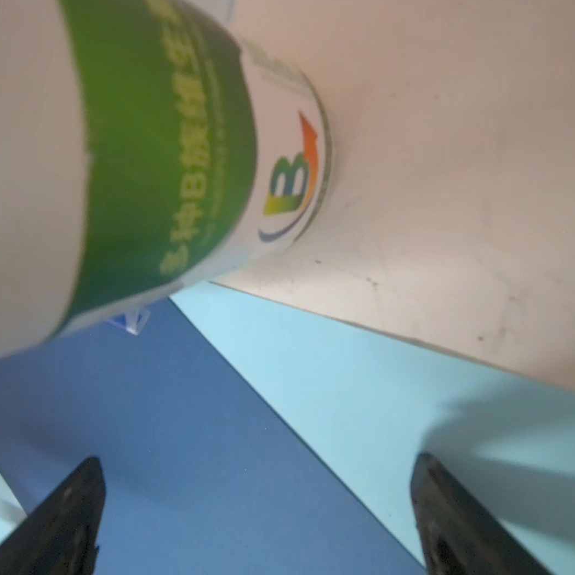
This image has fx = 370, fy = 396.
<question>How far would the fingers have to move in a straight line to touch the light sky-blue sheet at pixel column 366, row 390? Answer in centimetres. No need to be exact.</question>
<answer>About 4 centimetres.</answer>
